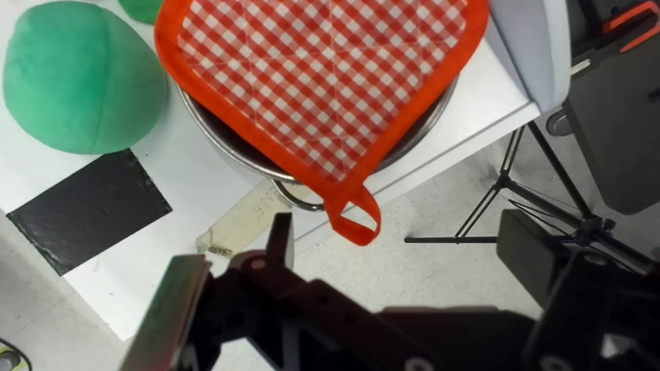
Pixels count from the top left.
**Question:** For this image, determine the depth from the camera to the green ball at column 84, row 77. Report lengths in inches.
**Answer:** 6.1

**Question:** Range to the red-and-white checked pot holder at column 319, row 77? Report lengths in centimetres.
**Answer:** 15.9

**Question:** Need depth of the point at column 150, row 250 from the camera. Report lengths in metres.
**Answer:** 0.239

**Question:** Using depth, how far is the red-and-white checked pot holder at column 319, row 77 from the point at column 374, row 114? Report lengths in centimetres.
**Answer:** 2.8

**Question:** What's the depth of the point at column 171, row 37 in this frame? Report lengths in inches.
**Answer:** 6.0

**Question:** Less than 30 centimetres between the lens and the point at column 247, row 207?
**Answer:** Yep

